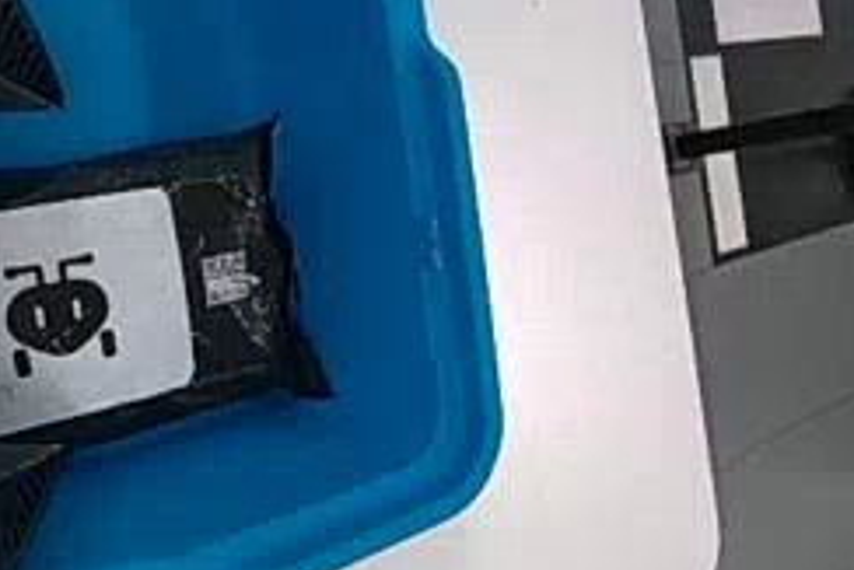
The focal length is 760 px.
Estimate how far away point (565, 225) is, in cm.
32.2
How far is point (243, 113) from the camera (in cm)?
24.6
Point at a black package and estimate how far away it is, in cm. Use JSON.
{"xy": [40, 302], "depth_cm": 18.8}
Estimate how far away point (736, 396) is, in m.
1.634
